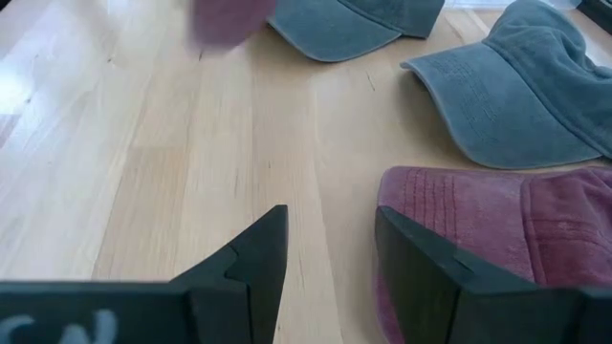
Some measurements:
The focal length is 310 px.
1. If the gripper's fingertips can travel only 3 inches, is the maroon cap at (530,220) out of reach? Answer in JSON.
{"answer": true}
2. fingertips to the right of the hat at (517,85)? Answer in JSON.
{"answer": false}
3. The hat is fixed. To meet it, should the maroon cap at (530,220) go farther from the camera or closer to the camera? Reply with one of those two words. Answer in JSON.
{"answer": "farther"}
4. Judging by the image, which way, down or up, should the hat go to reach the maroon cap at (530,220)? Answer in JSON.
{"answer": "down"}
